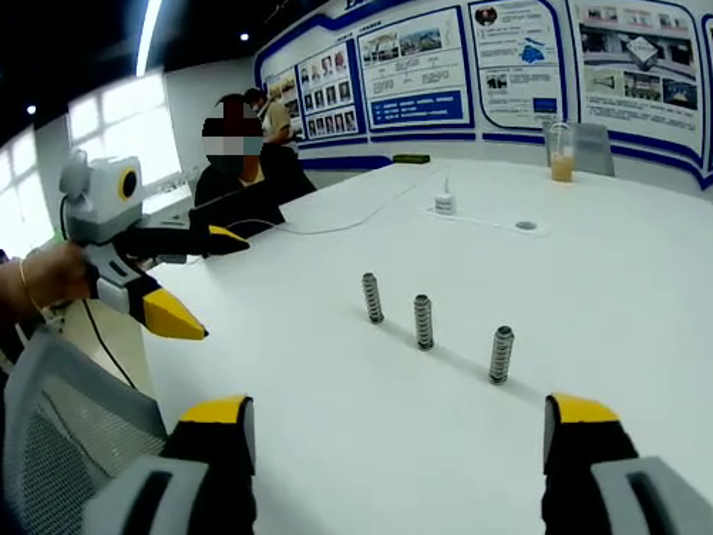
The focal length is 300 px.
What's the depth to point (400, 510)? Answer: Depth: 0.148m.
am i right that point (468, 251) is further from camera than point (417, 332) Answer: Yes
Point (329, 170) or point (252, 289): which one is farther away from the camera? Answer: Point (329, 170) is the more distant one.
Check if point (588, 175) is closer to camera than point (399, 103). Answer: Yes
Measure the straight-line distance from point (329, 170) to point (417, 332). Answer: Just about 3.699m.
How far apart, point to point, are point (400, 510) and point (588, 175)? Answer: Straight line: 1.047m.
